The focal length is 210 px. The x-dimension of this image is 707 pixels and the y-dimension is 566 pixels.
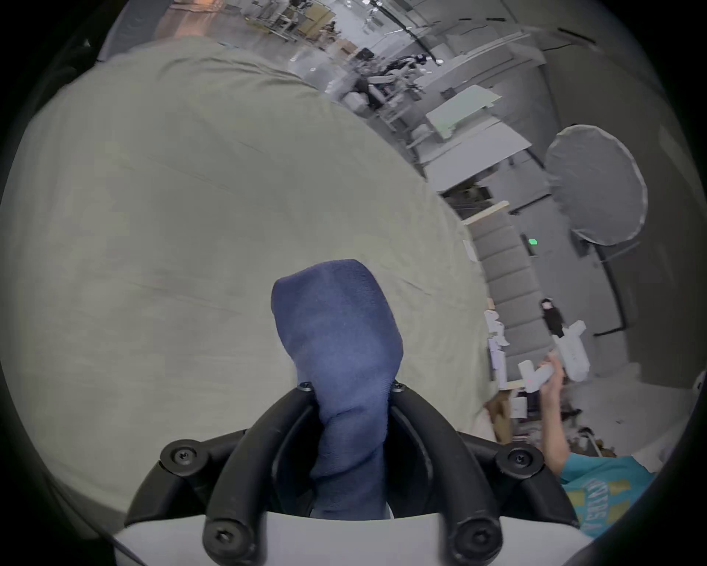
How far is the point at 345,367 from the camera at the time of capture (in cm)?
8.8

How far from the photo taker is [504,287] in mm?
1095

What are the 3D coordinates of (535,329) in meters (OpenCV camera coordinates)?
(1.043, 0.262, 0.885)

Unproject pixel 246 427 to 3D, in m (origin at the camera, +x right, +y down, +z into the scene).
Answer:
(-0.114, 0.153, 0.171)

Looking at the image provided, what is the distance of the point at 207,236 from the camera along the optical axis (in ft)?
0.70

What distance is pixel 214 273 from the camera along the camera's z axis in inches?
8.16

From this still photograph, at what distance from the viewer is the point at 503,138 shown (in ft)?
6.80

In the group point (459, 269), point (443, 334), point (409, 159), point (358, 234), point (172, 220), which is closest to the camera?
point (172, 220)

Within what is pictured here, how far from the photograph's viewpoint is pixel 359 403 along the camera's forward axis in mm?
80

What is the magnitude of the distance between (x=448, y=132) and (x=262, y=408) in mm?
4295

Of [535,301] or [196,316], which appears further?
[535,301]

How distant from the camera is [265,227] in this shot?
275mm

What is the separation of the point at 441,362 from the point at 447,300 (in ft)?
0.73

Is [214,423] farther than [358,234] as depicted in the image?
No

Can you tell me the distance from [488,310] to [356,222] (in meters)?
1.01

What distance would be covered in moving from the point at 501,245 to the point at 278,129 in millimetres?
1403

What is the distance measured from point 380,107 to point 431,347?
4.22m

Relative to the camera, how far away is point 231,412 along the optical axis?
16.8 centimetres

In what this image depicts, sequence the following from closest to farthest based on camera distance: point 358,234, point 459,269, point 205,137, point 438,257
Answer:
point 205,137, point 358,234, point 438,257, point 459,269

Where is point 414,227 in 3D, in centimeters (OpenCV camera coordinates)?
(19.7, -18.5, 65.1)

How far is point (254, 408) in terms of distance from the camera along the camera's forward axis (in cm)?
18.6

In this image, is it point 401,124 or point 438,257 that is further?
point 401,124

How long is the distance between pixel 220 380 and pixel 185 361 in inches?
1.64
